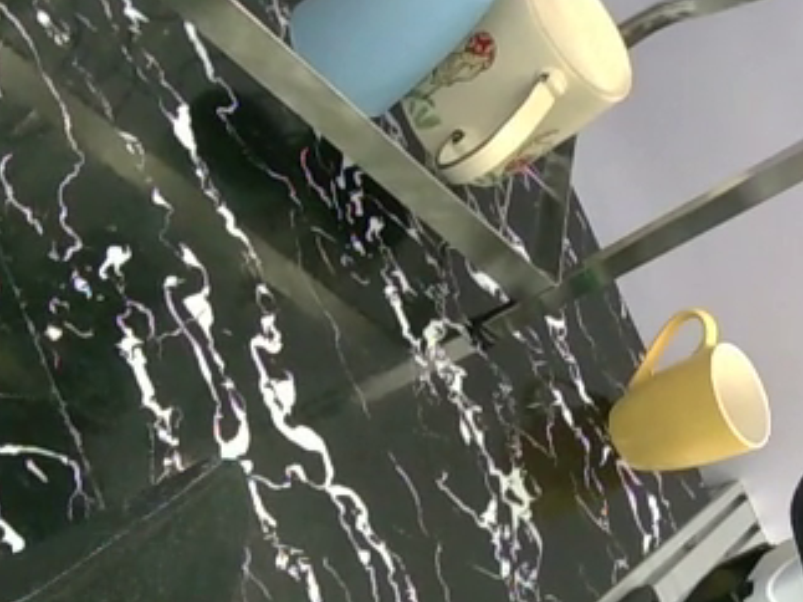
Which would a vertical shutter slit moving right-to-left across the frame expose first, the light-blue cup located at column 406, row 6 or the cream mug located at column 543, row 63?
The cream mug.

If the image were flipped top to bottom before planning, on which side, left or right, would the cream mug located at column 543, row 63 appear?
Right.

